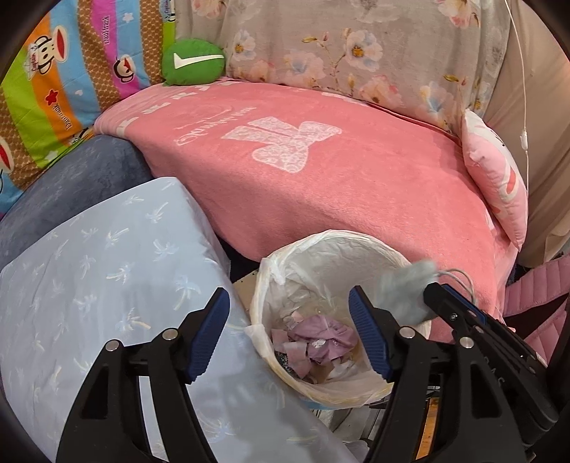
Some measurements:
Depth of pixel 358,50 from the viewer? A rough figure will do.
591 millimeters from the camera.

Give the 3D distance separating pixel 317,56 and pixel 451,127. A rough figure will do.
Somewhere around 621 millimeters.

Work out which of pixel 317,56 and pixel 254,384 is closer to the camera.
Pixel 254,384 is nearer.

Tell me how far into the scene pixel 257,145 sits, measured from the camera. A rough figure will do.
Approximately 429 millimeters.

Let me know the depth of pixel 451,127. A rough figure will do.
Maybe 630 millimeters.

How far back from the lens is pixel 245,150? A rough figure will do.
The camera is 409 millimeters from pixel 245,150.

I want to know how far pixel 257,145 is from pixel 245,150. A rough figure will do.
34 millimeters or so.

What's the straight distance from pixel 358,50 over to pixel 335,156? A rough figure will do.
They're about 582 millimeters apart.

